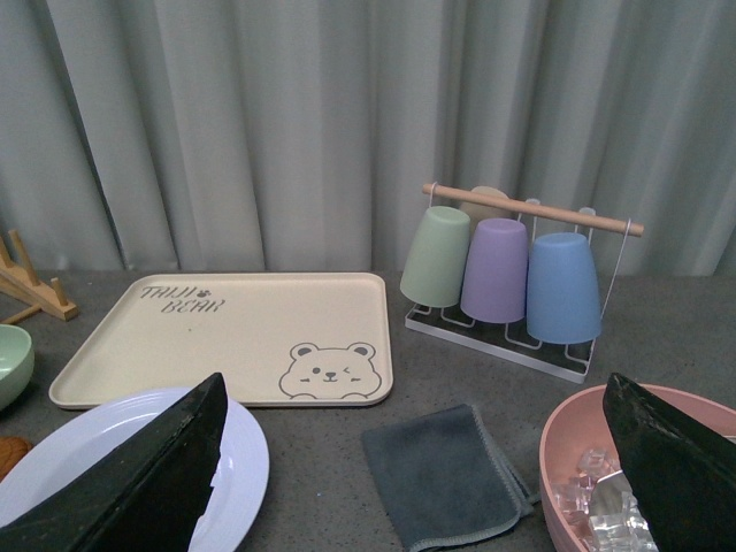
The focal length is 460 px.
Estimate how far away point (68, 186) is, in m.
0.68
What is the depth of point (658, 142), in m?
0.65
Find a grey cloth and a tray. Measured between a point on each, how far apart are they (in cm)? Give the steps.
Grey cloth: at (451, 491), depth: about 39.8 cm
Tray: at (292, 339), depth: about 59.9 cm
Gap in the image plane: about 20.2 cm
Depth gap = 59.9 - 39.8 = 20.1 cm
Straight-line distance = sqrt(gap in the image plane^2 + depth gap^2) = sqrt(20.2^2 + 20.1^2) = 28.5 cm
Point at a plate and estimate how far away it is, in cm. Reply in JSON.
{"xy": [62, 457], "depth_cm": 40.3}
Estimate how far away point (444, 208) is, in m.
0.55
